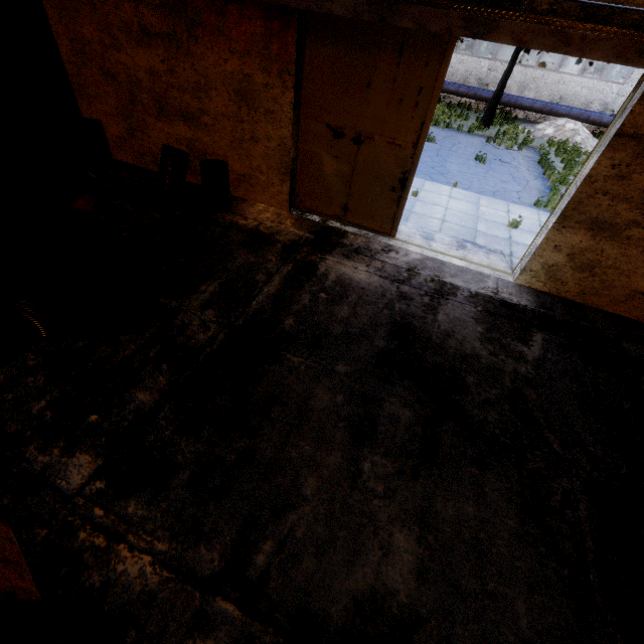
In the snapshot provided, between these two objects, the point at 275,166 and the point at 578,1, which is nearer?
the point at 578,1

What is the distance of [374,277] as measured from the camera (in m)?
6.69

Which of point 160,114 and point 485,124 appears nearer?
point 160,114

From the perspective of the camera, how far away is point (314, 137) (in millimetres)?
7113

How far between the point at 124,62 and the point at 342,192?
18.9 ft

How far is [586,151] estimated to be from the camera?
17.3 metres

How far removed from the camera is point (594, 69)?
2941cm

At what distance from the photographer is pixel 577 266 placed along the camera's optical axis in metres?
6.50

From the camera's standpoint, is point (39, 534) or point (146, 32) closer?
point (39, 534)

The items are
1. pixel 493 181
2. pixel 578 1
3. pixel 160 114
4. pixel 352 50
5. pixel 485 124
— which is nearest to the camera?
pixel 578 1

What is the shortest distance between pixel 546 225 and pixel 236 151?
6.99m

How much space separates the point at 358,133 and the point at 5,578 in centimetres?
778

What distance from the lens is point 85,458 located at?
3627 mm

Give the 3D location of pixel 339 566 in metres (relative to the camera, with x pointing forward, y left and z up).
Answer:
(3.21, -0.18, -2.43)

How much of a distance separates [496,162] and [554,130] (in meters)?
8.06

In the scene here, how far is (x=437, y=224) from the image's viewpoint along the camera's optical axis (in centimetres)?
960

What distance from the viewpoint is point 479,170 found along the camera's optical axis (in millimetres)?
13602

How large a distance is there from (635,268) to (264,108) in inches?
317

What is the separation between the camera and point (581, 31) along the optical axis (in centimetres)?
295

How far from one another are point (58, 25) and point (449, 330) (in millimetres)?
10952

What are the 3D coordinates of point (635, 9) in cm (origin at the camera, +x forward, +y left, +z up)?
(277, -270, 269)

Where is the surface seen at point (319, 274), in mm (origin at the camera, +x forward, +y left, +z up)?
(6543, 51, 971)

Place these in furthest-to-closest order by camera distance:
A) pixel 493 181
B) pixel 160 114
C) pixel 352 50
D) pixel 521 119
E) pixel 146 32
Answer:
pixel 521 119 > pixel 493 181 > pixel 160 114 > pixel 146 32 > pixel 352 50
